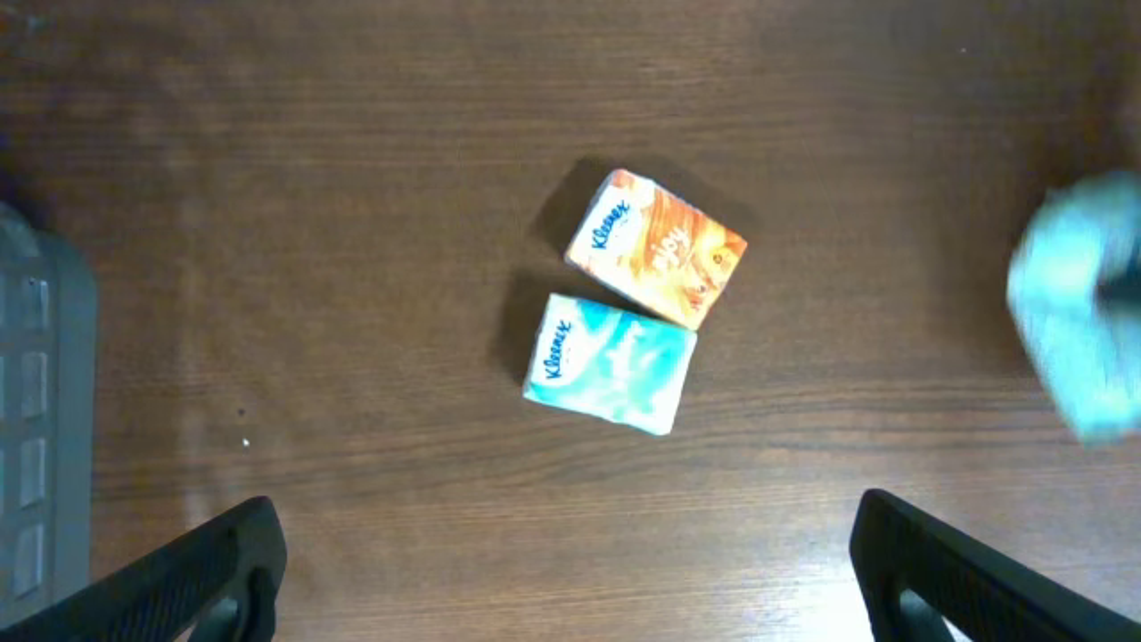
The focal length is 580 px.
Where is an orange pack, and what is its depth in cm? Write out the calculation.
Pixel: (651, 246)
Edges: (589, 209), (722, 289)
Apparent size = sqrt((722 - 589)**2 + (289 - 209)**2) = 155 px
Actual size ~ 7.6 cm
Depth = focal length * actual size / apparent size = 580 * 7.6 / 155 = 28.4 cm
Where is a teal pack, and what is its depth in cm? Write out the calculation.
Pixel: (612, 355)
Edges: (536, 344), (681, 383)
Apparent size = sqrt((681 - 536)**2 + (383 - 344)**2) = 150 px
Actual size ~ 7.1 cm
Depth = focal length * actual size / apparent size = 580 * 7.1 / 150 = 27.5 cm
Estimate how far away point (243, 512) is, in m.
0.087
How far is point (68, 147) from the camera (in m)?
0.291
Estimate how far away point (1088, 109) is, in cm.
32.6
